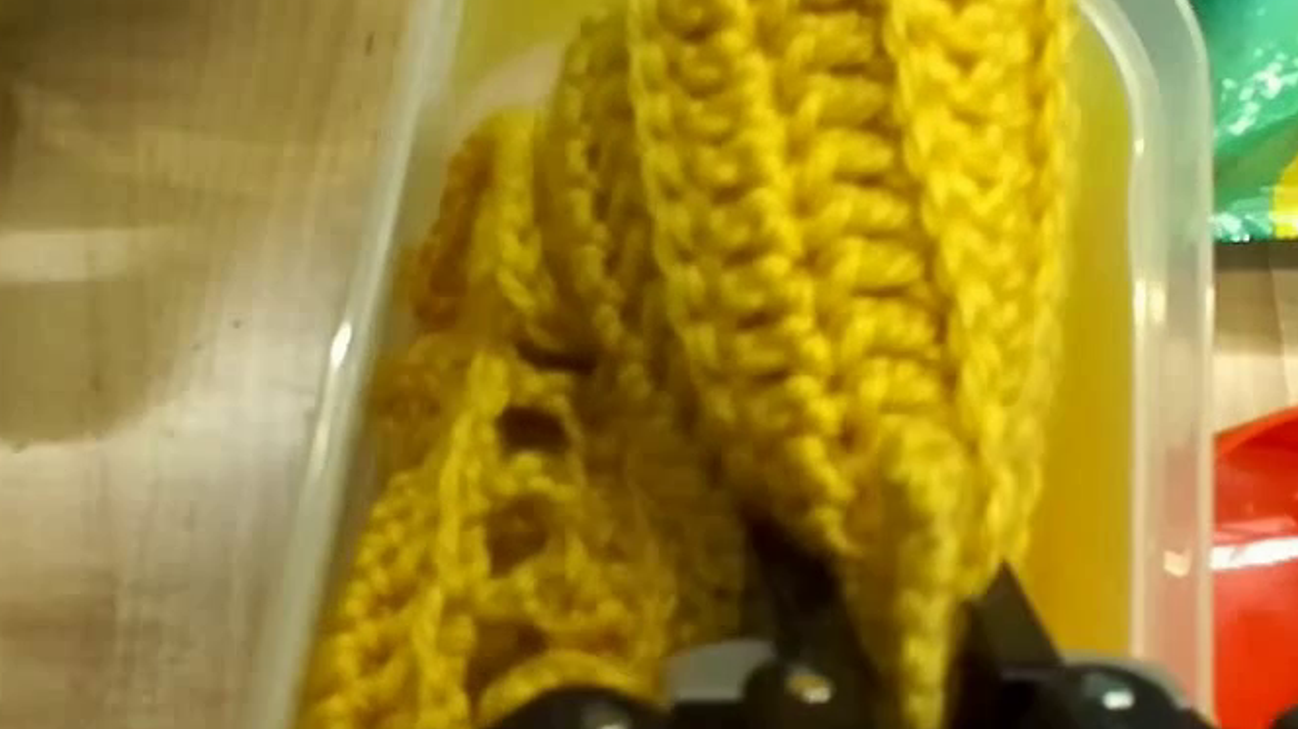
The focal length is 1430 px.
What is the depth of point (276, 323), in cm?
24.0
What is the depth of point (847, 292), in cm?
14.9
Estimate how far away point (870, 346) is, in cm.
14.7
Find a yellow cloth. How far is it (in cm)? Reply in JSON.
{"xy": [735, 262], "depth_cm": 15.2}
